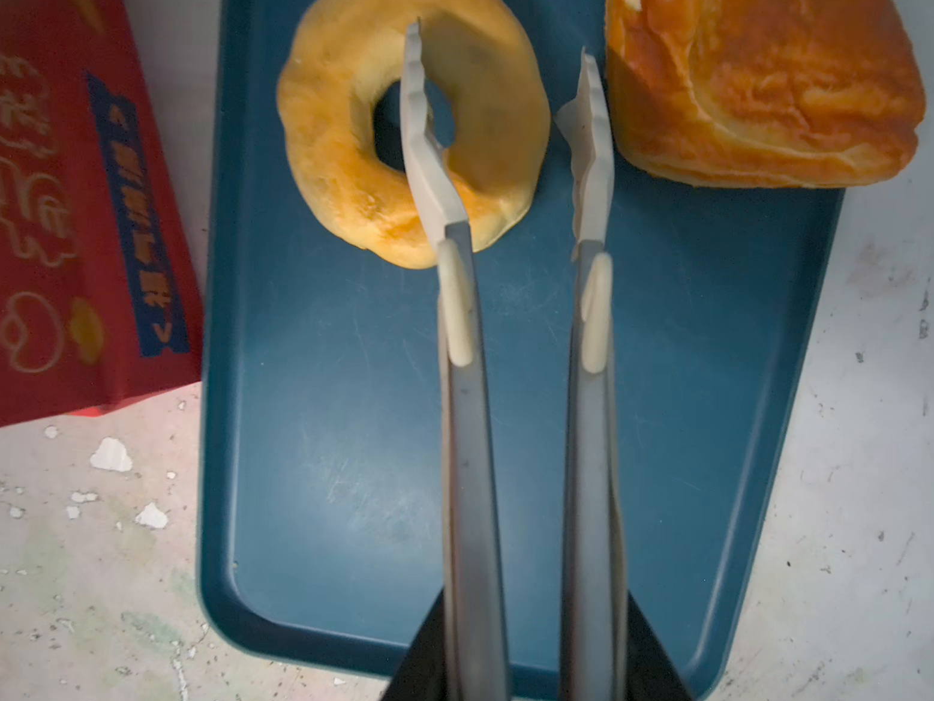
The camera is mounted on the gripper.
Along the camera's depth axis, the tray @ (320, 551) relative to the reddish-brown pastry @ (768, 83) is farther.
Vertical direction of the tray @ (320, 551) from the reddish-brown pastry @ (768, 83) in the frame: down
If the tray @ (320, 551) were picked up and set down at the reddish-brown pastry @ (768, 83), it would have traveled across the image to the right.
